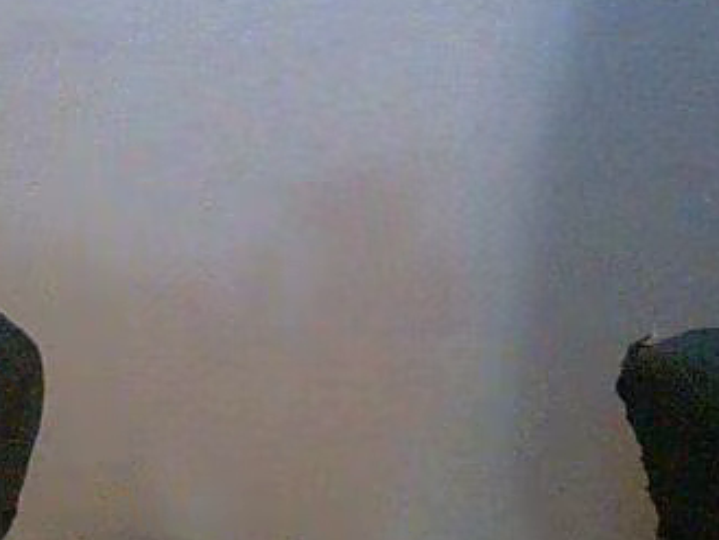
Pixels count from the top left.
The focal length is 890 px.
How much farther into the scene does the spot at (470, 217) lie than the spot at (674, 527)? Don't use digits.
Thirty-seven centimetres.
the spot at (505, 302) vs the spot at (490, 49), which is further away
The spot at (505, 302).
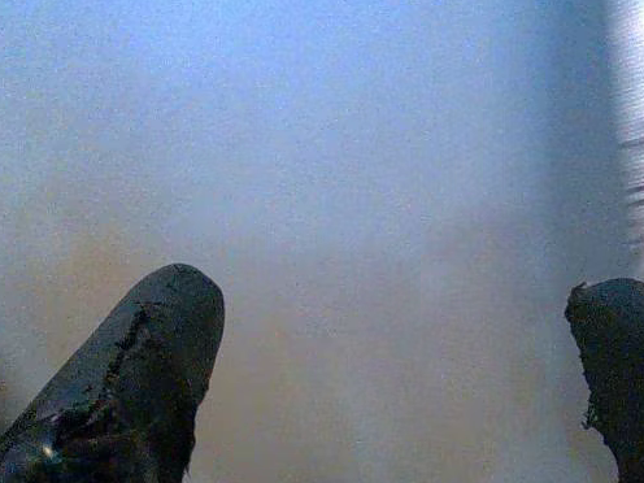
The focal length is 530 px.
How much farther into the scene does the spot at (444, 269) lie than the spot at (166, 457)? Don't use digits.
Thirty-three centimetres.
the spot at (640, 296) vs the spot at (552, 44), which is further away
The spot at (552, 44).
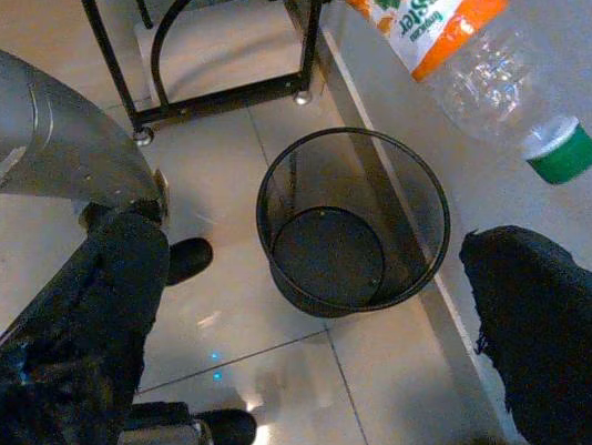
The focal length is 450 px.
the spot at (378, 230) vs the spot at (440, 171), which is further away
The spot at (378, 230).
